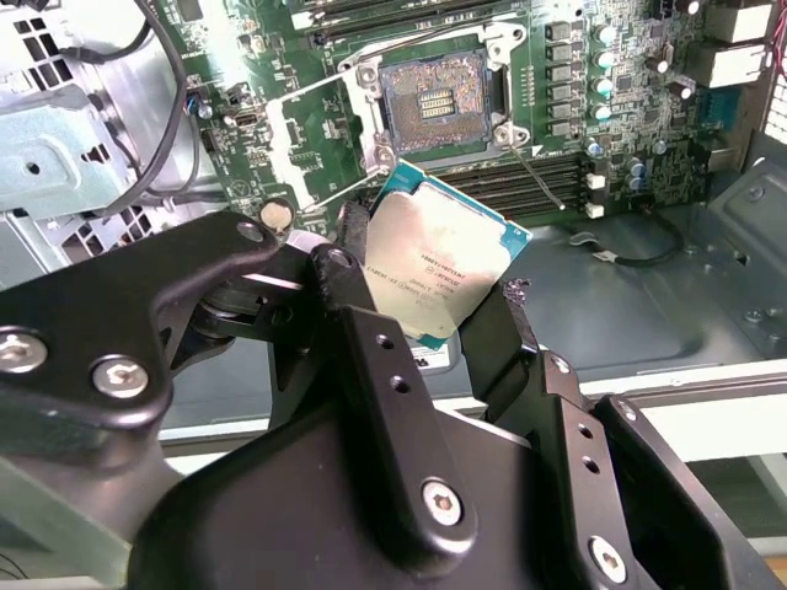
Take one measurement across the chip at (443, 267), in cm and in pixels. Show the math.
True size ~ 4.1 cm
Opposite edges: (368, 222), (486, 294)
Size in pixels = sqrt((486 - 368)**2 + (294 - 222)**2) = 138 px
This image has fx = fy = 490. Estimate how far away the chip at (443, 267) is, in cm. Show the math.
Depth = focal length * true size / size in pixels = 490 * 4.1 / 138 = 14.6 cm
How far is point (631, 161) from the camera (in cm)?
29.6
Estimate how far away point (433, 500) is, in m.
0.06
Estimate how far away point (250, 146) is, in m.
0.30
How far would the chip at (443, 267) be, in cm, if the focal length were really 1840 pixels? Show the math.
Depth = focal length * true size / size in pixels = 1840 * 4.1 / 138 = 54.7 cm
